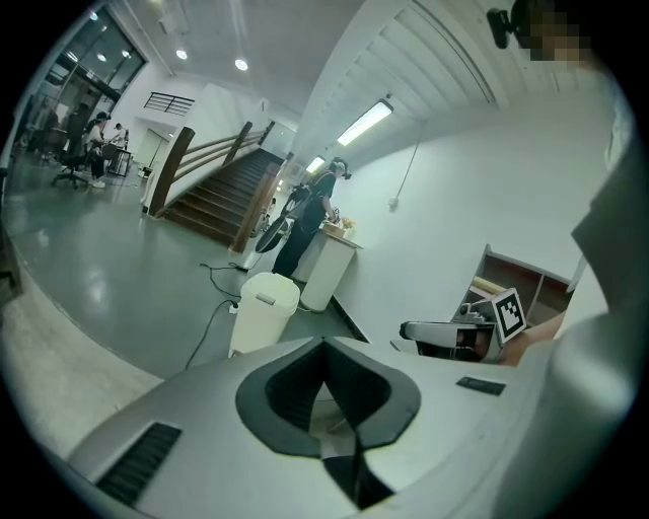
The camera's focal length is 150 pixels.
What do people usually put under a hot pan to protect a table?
A trivet or heatproof mat
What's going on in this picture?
A fisheye view from a gripper shows a bright indoor space with a green-grey floor, where several people are standing or working near a wooden staircase and white walls.
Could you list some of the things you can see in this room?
Staircase, white bin, people, ceiling lights, black cable, office chair
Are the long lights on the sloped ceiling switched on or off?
On
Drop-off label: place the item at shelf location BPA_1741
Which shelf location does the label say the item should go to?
The item should go to shelf location BPA_1741.
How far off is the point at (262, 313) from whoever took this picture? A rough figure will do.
Roughly 0.5 m
